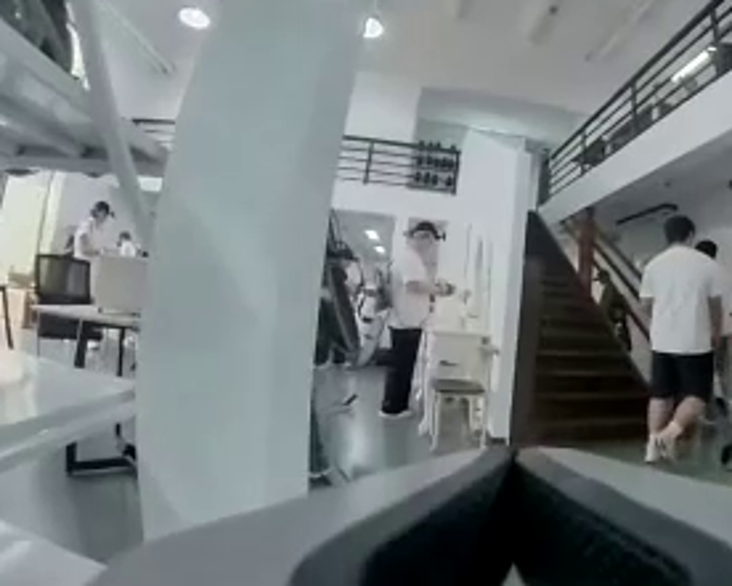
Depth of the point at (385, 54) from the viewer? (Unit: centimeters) 601.8 centimeters.
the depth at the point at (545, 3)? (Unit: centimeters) 463.7 centimeters.
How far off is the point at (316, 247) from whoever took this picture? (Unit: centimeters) 74.9 centimeters.
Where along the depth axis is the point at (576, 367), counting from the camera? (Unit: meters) 3.006 meters.
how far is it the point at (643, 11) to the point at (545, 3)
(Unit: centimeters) 150.5 centimeters.
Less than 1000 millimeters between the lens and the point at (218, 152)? Yep.
